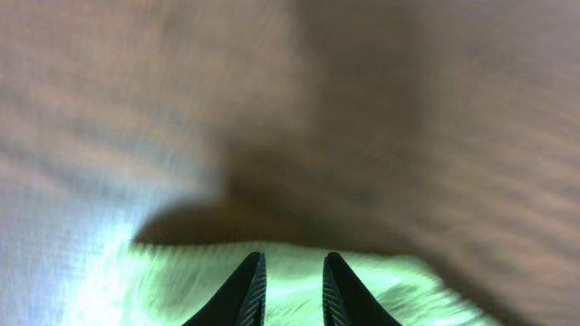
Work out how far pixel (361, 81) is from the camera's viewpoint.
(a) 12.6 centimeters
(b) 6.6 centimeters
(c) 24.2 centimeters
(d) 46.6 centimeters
(a) 12.6 centimeters
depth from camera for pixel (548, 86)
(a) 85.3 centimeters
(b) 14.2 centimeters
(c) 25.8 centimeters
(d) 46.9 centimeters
(b) 14.2 centimeters
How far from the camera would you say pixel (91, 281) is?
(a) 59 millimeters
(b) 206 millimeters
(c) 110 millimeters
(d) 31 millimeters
(c) 110 millimeters
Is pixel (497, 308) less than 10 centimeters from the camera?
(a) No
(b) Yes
(a) No
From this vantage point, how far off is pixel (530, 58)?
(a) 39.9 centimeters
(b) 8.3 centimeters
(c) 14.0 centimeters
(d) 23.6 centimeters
(c) 14.0 centimeters
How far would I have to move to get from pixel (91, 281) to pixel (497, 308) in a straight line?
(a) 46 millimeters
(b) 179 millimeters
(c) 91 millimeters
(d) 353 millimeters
(b) 179 millimeters
